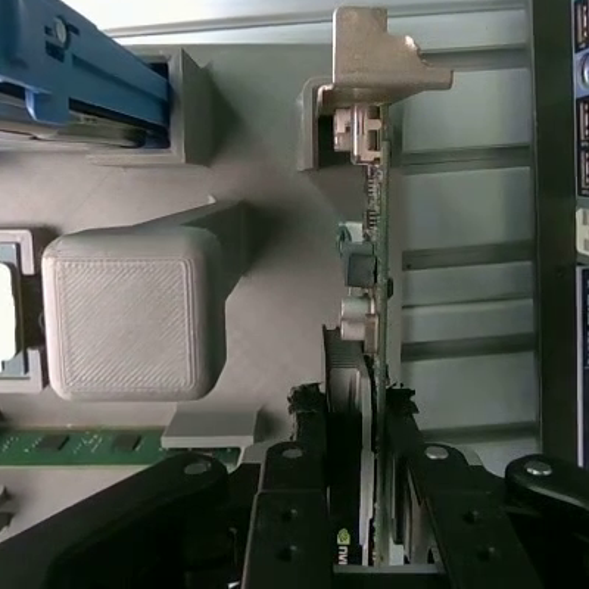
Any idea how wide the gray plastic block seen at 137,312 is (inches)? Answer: roughly 1.2 inches
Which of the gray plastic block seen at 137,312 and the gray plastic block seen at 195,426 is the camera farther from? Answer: the gray plastic block seen at 195,426
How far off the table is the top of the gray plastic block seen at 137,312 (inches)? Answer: roughly 5.6 inches
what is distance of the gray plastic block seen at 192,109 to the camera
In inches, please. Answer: roughly 8.0 inches
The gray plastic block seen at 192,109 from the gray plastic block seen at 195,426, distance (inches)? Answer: roughly 4.9 inches
